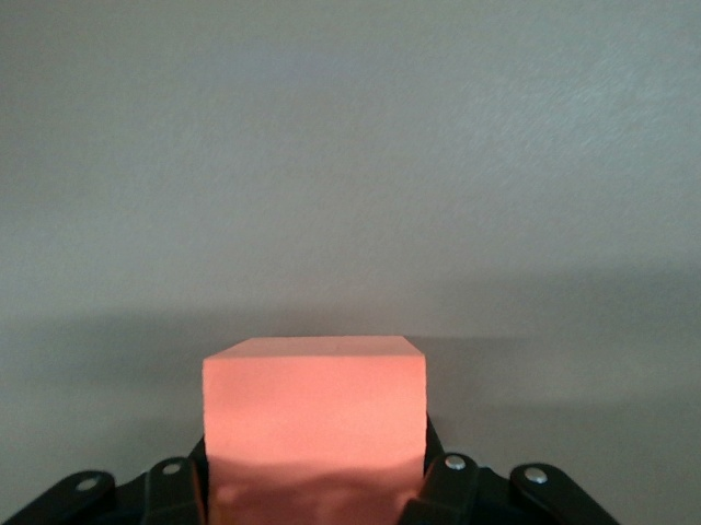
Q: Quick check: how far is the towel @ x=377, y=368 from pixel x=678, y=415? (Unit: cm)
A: I'd need a view that shows the towel, and this one doesn't.
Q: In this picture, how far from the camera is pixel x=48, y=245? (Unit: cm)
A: Depth: 17.9 cm.
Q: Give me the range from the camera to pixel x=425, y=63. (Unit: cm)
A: That's 16.2 cm.
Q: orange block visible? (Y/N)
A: Y.
